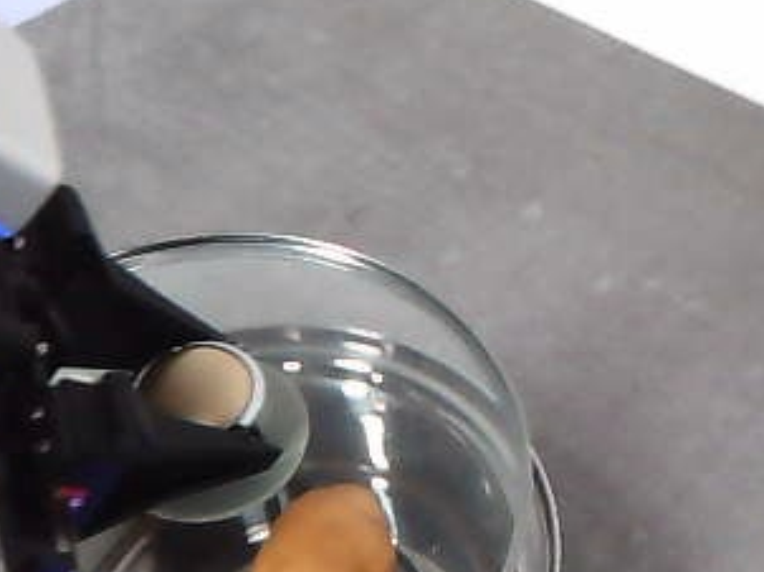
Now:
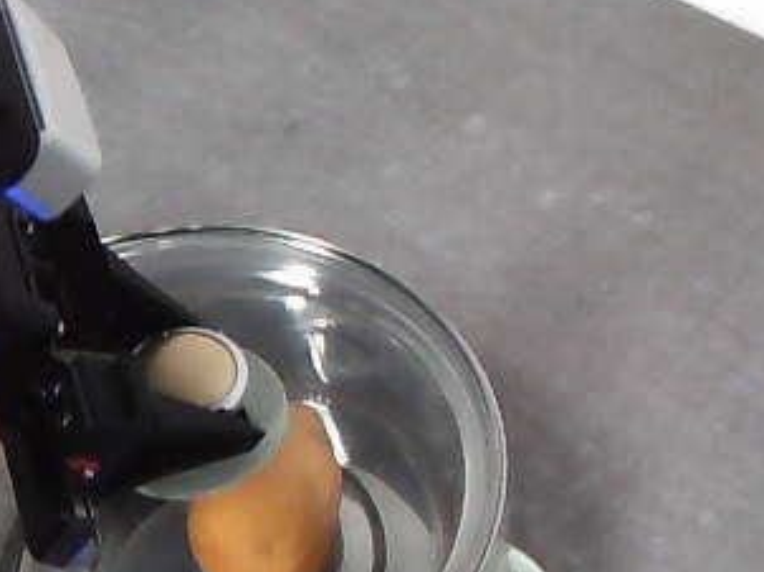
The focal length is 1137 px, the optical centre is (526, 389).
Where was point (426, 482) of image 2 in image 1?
[480, 567]
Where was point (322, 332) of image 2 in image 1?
[378, 416]
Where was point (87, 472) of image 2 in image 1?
moved
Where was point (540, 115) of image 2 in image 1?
[596, 204]
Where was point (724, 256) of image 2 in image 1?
out of view
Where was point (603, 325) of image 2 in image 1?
[656, 411]
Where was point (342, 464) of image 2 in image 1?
[398, 548]
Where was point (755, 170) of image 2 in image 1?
out of view
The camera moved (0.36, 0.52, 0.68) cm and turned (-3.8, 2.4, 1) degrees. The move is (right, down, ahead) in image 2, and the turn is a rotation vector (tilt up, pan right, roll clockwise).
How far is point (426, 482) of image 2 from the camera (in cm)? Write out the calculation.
Match in image 1: (480, 567)
Lens distortion: small
Corrected for the turn = (480, 567) rotated by (3.8, -2.4, -1) degrees = (435, 492)
Parallax in y = 492 - 482 = 10 px
Pixels from centre = 492 - 389 = 103 px
Depth = (focal length * move down - pixels from centre * move ahead) / parallax = (1137 * 0.52 - 103 * 0.68) / 10 = (591.24 - 70.04) / 10 = 521.2 / 10 = 52.1 cm
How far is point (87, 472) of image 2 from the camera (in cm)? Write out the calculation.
Match in image 1: it moved, so can't triangulate
Estimated depth ~ 36.3 cm
